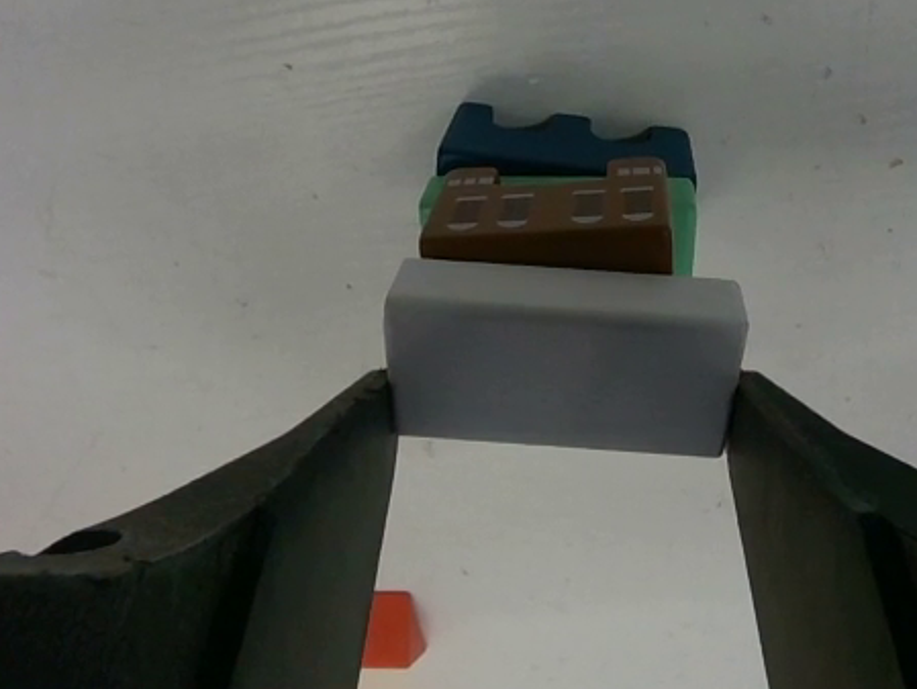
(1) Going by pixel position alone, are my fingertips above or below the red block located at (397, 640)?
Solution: Above.
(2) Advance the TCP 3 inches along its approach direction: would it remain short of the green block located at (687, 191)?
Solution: No.
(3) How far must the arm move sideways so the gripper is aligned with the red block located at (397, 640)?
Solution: 6.7 centimetres to the left.
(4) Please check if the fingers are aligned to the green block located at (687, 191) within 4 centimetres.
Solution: Yes.
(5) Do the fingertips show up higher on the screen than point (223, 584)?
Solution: Yes.
